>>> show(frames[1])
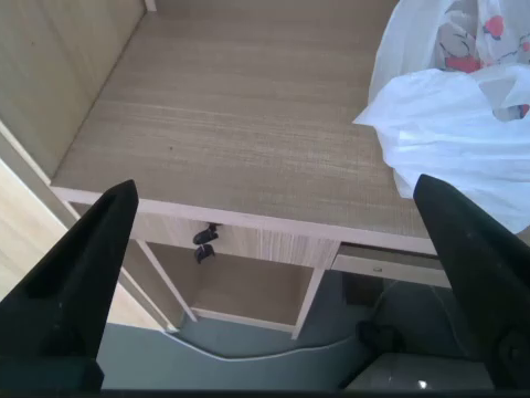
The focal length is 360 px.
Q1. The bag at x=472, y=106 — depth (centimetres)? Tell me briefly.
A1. Looks like 26.8 centimeters.

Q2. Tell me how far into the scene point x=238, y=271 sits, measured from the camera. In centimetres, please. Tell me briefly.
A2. 87.2 centimeters from the camera.

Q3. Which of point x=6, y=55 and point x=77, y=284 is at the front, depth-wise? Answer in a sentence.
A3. Point x=77, y=284 is nearer.

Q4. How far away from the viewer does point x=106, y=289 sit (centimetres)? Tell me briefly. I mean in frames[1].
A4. Somewhere near 10.0 centimeters.

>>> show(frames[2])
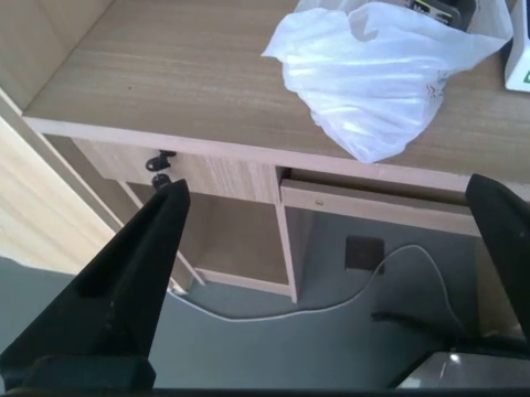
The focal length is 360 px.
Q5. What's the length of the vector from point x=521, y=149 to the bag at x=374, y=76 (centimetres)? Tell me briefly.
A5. Roughly 17.9 centimeters.

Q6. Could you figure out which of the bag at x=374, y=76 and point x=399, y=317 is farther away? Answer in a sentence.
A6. Point x=399, y=317 is further away.

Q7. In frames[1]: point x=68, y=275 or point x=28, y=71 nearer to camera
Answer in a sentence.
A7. Point x=68, y=275 is in front.

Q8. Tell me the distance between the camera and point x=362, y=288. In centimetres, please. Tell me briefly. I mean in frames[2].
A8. About 94.4 centimeters.

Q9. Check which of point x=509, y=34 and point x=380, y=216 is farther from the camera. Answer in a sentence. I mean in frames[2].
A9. I think point x=380, y=216.

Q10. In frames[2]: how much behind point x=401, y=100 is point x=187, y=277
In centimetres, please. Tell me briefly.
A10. Roughly 64.6 centimeters farther from the camera.

